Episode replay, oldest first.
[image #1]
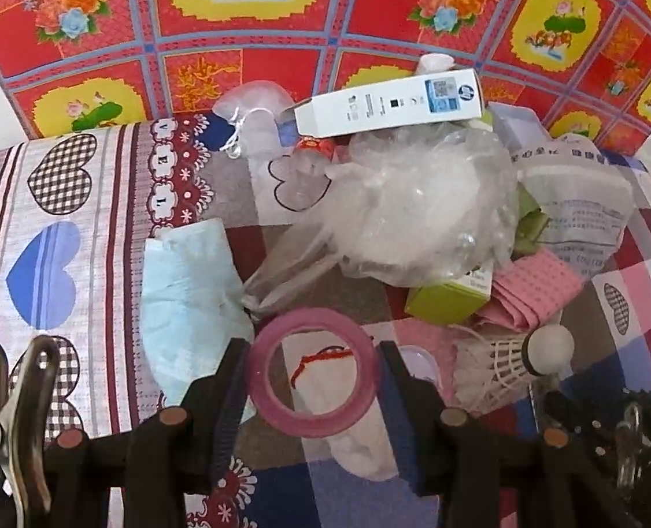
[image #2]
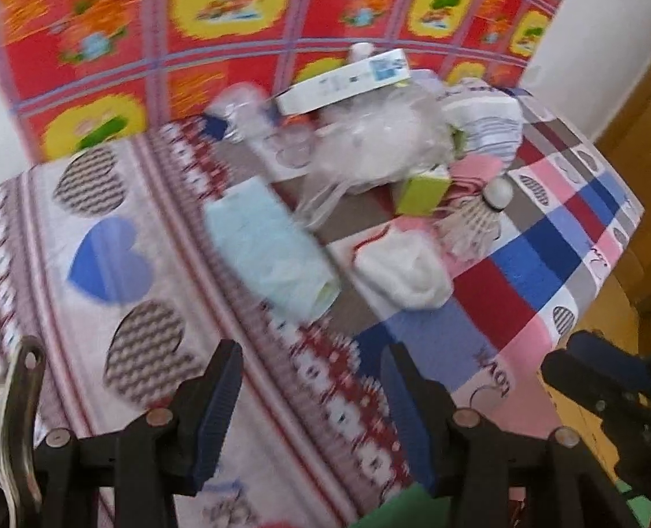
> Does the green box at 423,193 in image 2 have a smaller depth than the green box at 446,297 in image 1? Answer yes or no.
no
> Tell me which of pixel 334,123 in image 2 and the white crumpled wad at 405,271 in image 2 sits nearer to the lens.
the white crumpled wad at 405,271 in image 2
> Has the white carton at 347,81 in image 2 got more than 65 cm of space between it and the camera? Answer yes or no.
no
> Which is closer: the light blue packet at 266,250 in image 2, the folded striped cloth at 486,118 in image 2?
the light blue packet
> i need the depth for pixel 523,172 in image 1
25.3 cm
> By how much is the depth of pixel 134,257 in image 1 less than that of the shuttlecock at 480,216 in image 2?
7.7 cm
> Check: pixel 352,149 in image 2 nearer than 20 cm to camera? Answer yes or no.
no
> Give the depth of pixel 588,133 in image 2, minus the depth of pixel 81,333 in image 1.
117.3 cm
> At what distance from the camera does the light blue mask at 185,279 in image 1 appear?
19.5 cm
